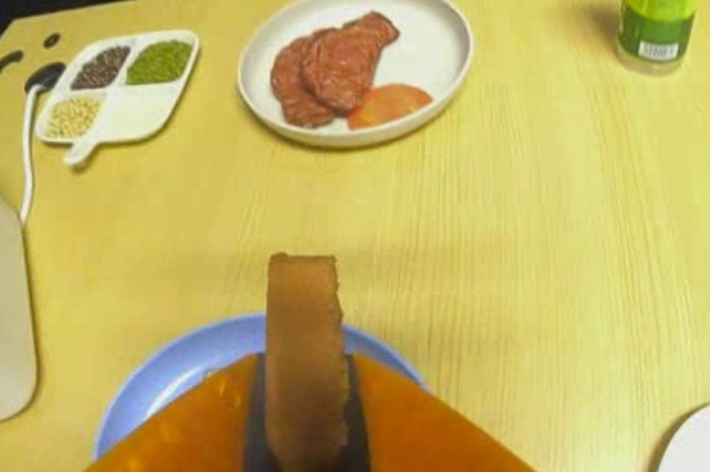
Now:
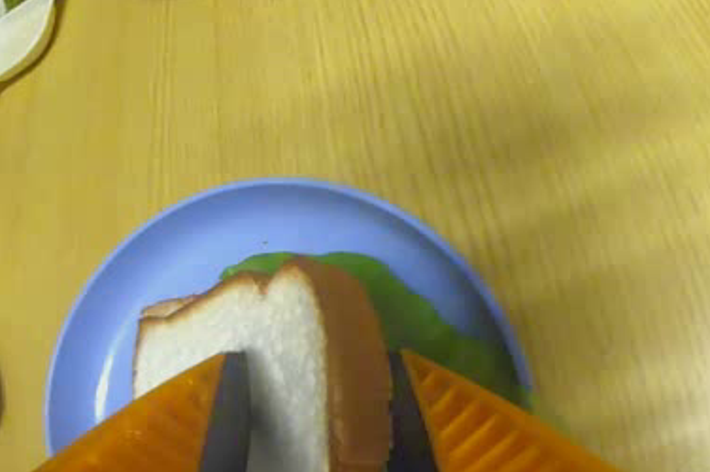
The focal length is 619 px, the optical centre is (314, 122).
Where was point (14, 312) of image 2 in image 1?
[70, 331]
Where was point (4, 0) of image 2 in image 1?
[128, 71]
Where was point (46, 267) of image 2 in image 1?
[113, 312]
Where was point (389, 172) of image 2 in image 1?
[400, 333]
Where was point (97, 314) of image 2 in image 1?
[160, 369]
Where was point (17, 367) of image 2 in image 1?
[58, 368]
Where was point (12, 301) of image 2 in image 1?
[69, 326]
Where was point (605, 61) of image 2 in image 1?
[557, 308]
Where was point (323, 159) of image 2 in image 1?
[356, 312]
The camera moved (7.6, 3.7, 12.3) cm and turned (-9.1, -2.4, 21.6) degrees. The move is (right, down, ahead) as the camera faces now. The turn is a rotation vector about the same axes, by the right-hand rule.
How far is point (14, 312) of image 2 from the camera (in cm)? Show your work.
In image 1: (70, 331)
Lens distortion: too large to triangulate
Estimated depth ~ 31.0 cm
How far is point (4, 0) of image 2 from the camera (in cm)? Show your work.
In image 1: (128, 71)
Lens distortion: too large to triangulate
Estimated depth ~ 47.2 cm
